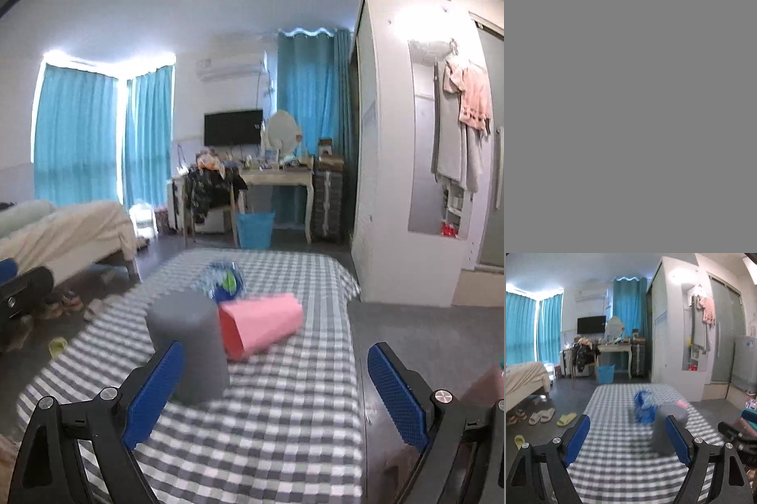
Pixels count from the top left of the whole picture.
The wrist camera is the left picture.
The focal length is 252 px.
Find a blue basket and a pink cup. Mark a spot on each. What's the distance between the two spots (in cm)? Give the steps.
Blue basket: pixel (255, 230), depth ≈ 213.3 cm
Pink cup: pixel (263, 326), depth ≈ 27.6 cm
Offset in the image plane ≈ 46.0 cm
Depth offset = 213.3 − 27.6 = 185.7 cm
Distance = √(offset in the image plane² + depth offset²) = √(46.0² + 185.7²) = 191.3 cm
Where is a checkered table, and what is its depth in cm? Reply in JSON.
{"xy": [261, 448], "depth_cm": 17.7}
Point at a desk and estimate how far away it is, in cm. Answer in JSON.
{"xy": [277, 179], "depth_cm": 233.0}
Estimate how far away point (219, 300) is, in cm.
31.9
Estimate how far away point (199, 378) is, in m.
0.21
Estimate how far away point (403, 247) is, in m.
1.24
